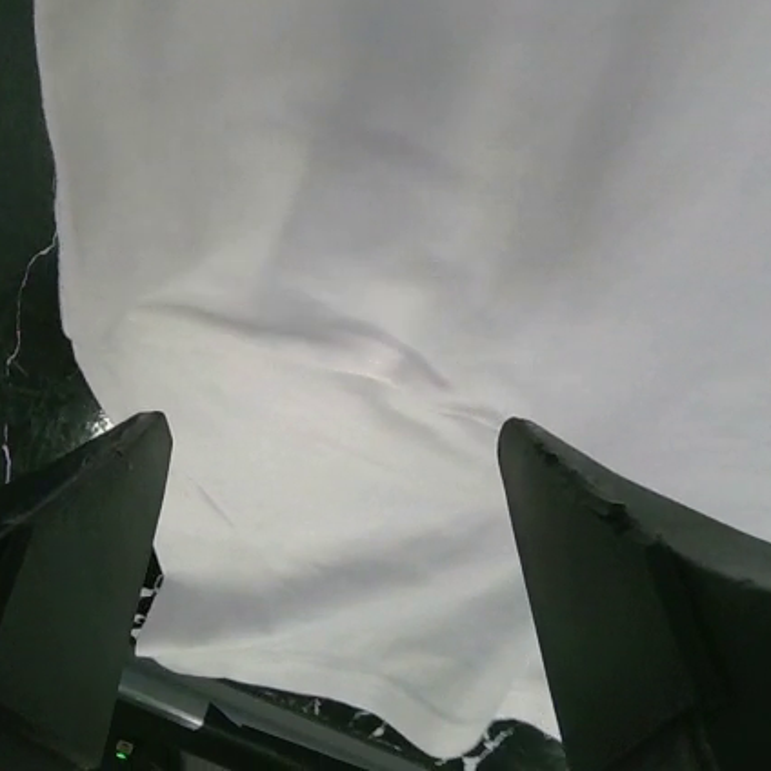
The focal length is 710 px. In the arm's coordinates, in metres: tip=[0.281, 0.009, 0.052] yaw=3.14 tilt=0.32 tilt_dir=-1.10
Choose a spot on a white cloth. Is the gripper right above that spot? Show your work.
White cloth: pixel (422, 170)
Going straight down, the gripper lands at: (362, 318)
Error right in the picture ≈ 0.013 m
Error up in the picture ≈ 0.041 m
Picture right, in the arm's axes = (cos(yaw), sin(yaw)) = (cos(3.14), sin(3.14)) = (-1.000, 0.002)
Picture up, in the arm's axes = (-sin(yaw), cos(yaw)) = (-0.002, -1.000)
Move = error right × picture right + error up × picture up = 0.013 × (-1.000, 0.002) + 0.041 × (-0.002, -1.000) = (-0.013, -0.041) m
New position = tip + move = (0.281, 0.009) + (-0.013, -0.041) = (0.268, -0.032) m
Distance to move = √((-0.013)² + (-0.041)²) = 0.043 m
Lined up (within 0.02 m)? 0.043 ≥ 0.02, so no
